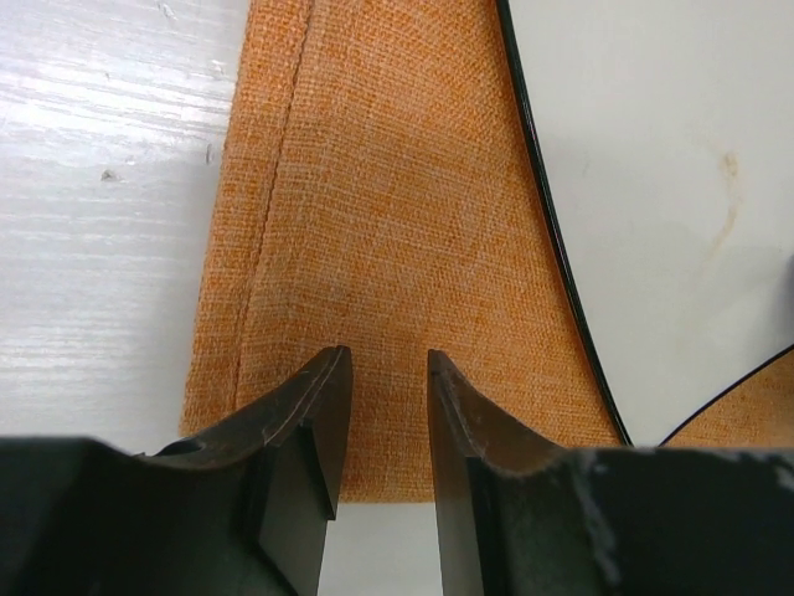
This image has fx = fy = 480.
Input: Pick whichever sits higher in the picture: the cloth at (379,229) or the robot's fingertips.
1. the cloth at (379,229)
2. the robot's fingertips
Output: 1
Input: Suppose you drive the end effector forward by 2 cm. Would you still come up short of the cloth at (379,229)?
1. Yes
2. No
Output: 1
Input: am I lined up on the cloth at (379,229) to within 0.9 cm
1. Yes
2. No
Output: 2
